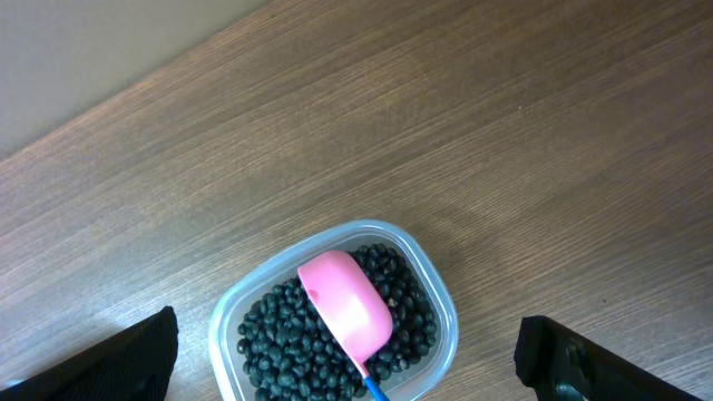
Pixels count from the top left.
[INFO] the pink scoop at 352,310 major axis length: 7.1 cm
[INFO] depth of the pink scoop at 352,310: 21.6 cm
